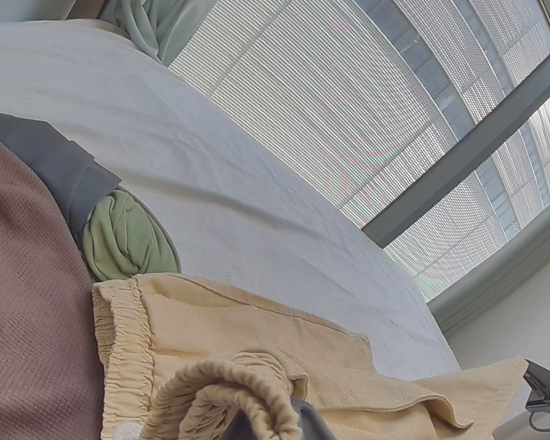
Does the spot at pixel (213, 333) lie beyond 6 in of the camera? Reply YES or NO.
YES
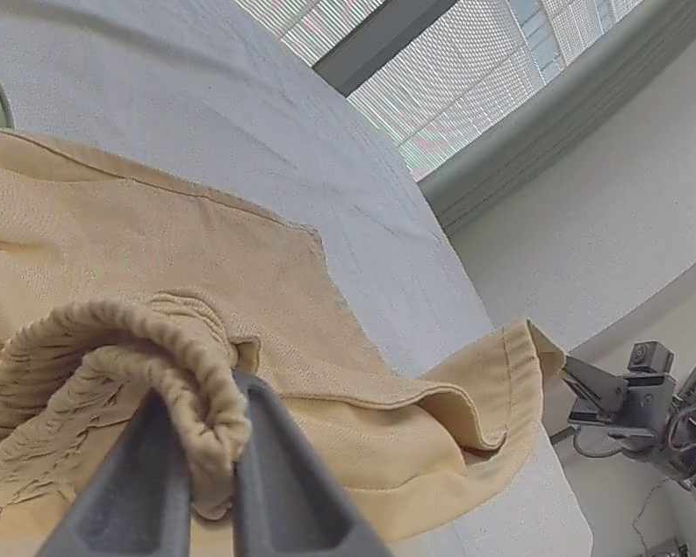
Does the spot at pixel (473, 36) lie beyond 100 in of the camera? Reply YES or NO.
NO
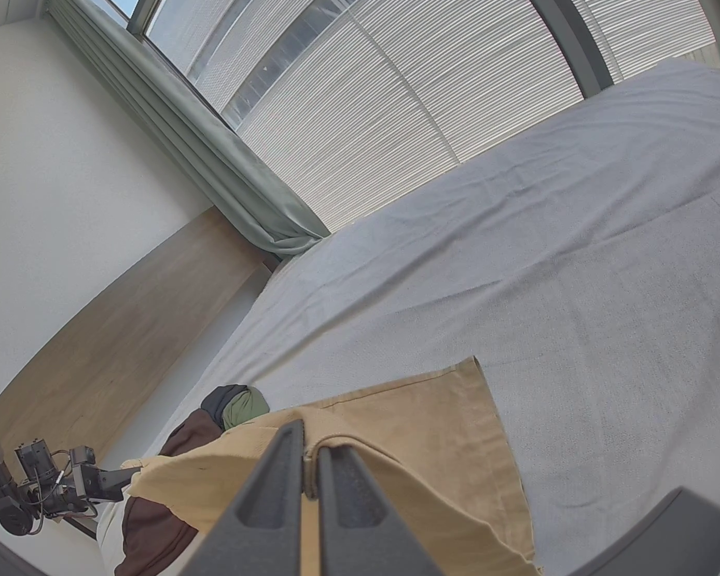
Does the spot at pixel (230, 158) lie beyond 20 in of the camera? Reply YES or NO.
YES
